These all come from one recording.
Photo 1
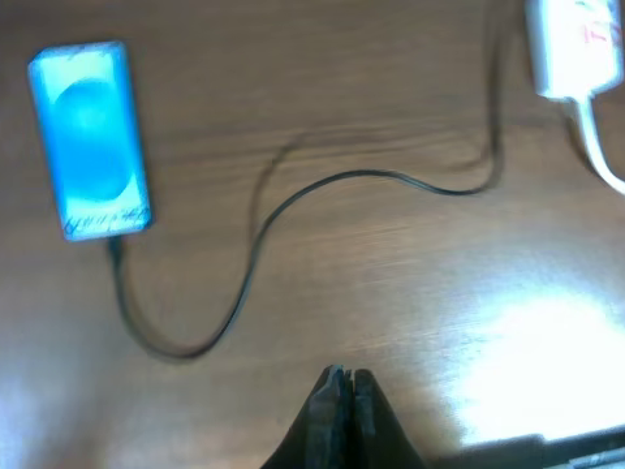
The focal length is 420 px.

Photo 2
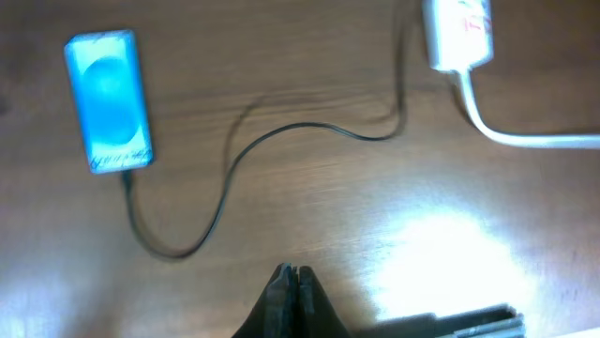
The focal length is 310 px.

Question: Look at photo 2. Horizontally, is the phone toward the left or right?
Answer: Left.

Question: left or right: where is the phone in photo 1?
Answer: Left.

